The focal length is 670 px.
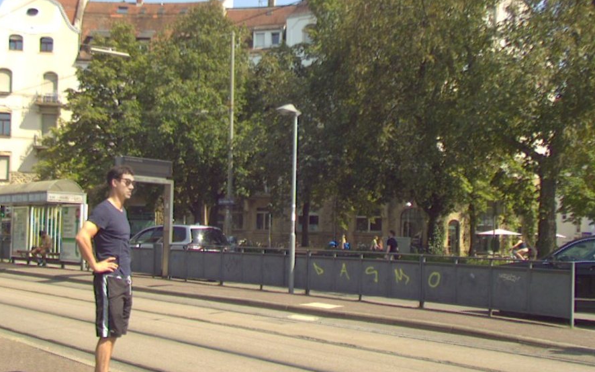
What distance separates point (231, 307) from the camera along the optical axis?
14.5 meters

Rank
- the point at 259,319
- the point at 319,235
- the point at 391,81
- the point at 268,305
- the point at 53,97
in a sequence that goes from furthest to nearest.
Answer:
1. the point at 53,97
2. the point at 319,235
3. the point at 391,81
4. the point at 268,305
5. the point at 259,319

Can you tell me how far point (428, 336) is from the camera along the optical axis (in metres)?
10.7

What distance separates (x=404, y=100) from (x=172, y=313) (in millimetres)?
15399

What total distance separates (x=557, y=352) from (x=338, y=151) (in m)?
15.4

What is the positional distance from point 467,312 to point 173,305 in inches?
249

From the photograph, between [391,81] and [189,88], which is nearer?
[391,81]

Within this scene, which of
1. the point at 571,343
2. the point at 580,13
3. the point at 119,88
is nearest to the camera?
the point at 580,13

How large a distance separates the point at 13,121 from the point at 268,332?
4735 cm

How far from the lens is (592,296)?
11.9m

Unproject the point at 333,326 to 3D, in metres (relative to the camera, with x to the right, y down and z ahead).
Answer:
(0.60, 2.40, 11.78)

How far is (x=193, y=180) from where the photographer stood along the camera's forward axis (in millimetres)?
33754

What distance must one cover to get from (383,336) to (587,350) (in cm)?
294

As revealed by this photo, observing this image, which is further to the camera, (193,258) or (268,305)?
(193,258)

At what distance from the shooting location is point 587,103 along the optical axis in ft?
63.3

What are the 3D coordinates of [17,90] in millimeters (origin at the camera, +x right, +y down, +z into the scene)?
(-22844, -7532, 52955)

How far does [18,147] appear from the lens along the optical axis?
5260 centimetres

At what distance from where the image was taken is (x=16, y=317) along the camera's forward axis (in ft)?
41.8

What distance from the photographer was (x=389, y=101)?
83.4ft

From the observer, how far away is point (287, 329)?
12148 mm

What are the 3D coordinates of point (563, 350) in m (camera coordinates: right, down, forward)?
(3.74, 2.28, 9.83)

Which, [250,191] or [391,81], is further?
[250,191]

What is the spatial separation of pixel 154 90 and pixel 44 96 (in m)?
20.9
